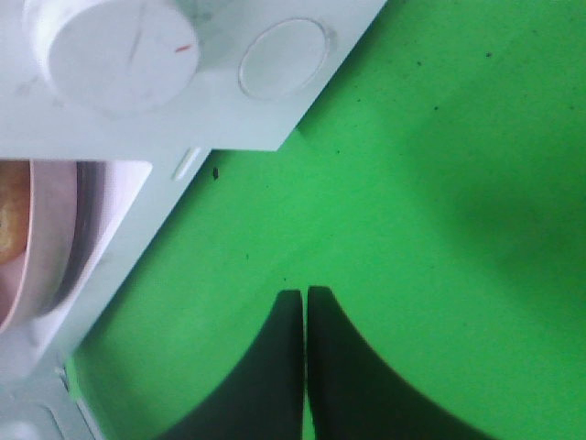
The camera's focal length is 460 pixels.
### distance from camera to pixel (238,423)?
About 6.4 centimeters from the camera.

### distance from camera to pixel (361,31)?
About 16.3 centimeters from the camera.

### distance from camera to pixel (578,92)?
About 13.7 centimeters from the camera.

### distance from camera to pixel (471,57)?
About 15.9 centimeters from the camera.

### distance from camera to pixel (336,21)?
About 15.2 centimeters from the camera.

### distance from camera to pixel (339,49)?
About 16.4 centimeters from the camera.

